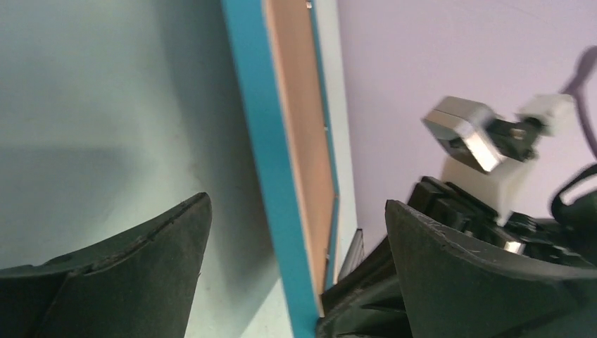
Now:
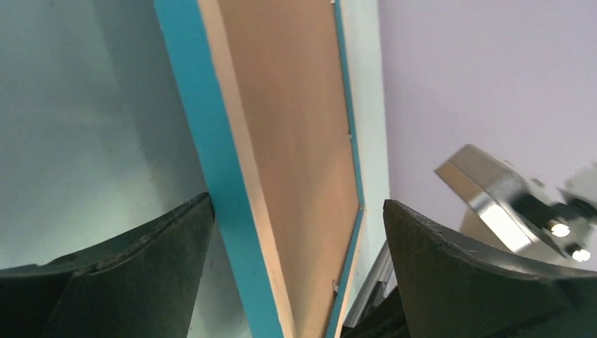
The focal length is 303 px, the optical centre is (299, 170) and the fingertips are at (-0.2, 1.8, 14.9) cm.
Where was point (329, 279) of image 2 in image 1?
[320, 249]
